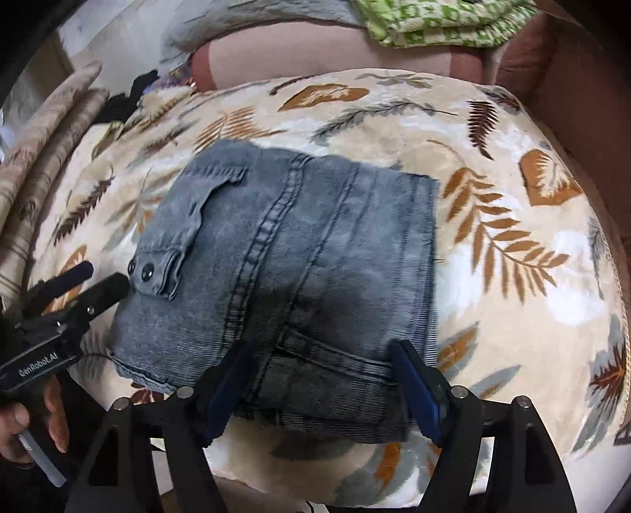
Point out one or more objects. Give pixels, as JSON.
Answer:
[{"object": "blanket", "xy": [512, 118]}]

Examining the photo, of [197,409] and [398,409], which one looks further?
[398,409]

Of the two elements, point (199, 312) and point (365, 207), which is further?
point (365, 207)

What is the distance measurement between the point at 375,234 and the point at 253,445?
0.166 metres

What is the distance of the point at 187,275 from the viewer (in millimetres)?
136

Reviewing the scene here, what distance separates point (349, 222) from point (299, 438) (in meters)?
0.145

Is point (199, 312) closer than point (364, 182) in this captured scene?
Yes

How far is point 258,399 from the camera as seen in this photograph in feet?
0.375

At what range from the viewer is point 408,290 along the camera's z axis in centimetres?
13.8

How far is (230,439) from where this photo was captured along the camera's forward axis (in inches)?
5.32

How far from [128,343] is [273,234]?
0.408ft

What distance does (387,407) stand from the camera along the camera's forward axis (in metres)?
0.108

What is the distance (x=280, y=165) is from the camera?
17.3 centimetres

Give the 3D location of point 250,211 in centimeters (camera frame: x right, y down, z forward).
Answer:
(-4.5, -4.2, 14.7)

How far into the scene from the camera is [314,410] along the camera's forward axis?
11.0 cm

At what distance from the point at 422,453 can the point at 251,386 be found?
4.62 inches

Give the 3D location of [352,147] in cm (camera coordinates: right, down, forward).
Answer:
(3.7, -14.7, 24.6)

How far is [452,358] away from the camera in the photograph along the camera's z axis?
134 millimetres
